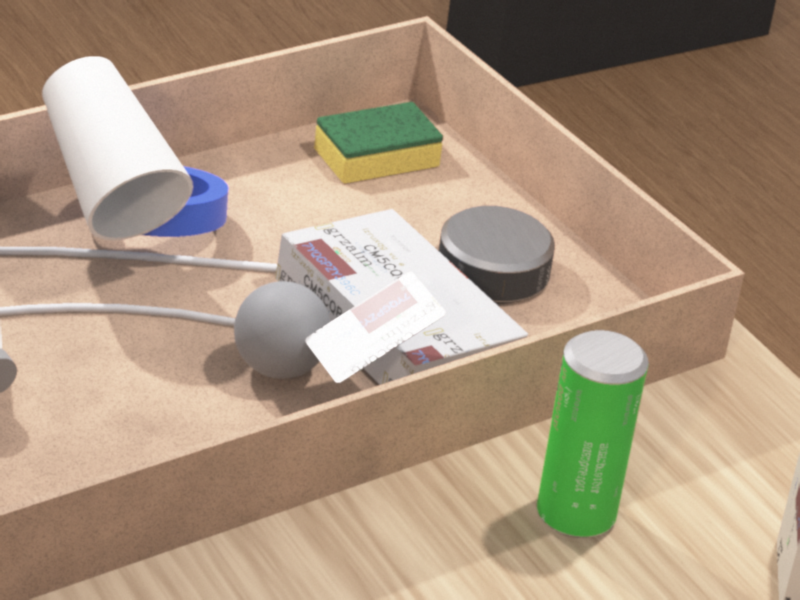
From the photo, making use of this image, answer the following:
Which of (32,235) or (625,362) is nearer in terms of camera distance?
(625,362)

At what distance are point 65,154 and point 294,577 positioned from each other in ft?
1.228

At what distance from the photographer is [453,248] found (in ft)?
5.649

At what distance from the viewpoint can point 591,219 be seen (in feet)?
5.883

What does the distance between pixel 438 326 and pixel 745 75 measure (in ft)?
6.444

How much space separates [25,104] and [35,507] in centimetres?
189.6

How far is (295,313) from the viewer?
1.589 meters

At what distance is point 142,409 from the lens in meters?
1.586

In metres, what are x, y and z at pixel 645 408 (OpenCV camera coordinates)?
(0.171, 0.076, 1.649)

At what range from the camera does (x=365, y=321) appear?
5.191ft

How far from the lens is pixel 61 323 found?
5.428 ft

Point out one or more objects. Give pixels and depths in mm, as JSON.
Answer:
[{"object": "can", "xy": [499, 251], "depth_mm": 1722}, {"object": "sponge", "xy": [378, 142], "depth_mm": 1837}]

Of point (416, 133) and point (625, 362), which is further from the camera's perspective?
point (416, 133)

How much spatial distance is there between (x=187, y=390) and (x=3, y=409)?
125 millimetres

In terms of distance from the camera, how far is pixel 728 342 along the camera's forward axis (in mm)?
1700

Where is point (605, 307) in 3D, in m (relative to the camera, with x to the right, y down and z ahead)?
(0.151, 0.006, 1.739)

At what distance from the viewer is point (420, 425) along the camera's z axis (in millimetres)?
1552

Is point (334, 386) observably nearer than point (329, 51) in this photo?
Yes
